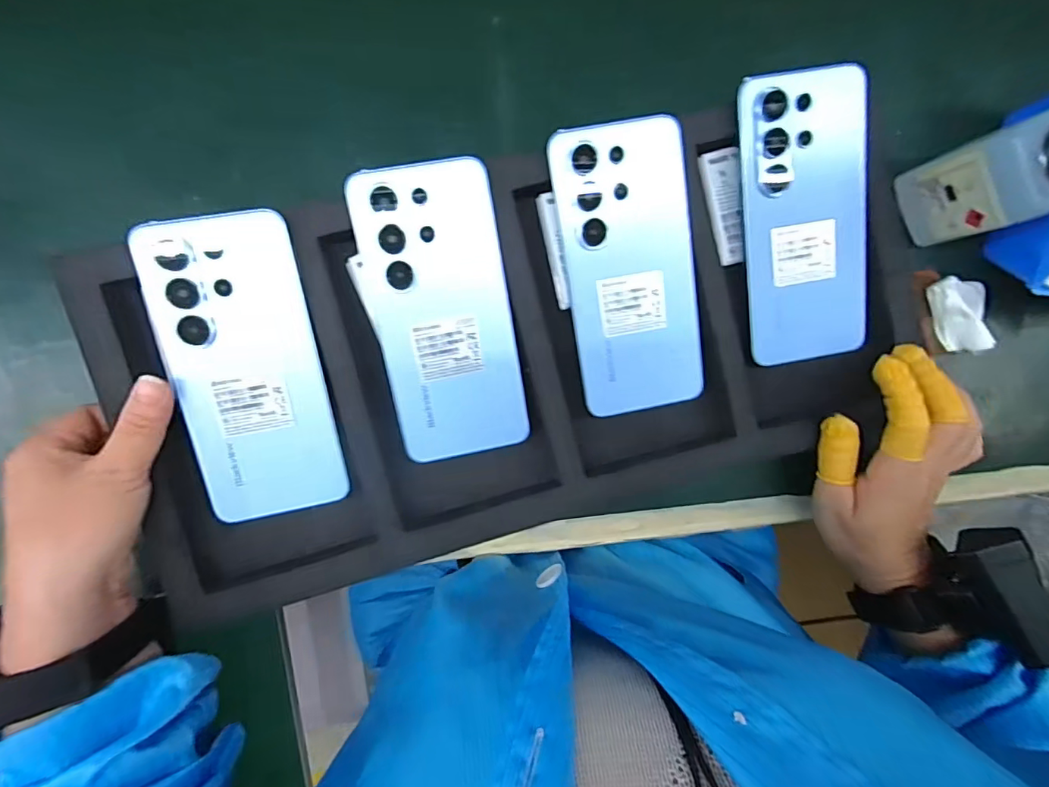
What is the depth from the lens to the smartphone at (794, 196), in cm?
31.0
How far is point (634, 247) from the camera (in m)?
0.30
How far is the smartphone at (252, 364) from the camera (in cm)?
28.2
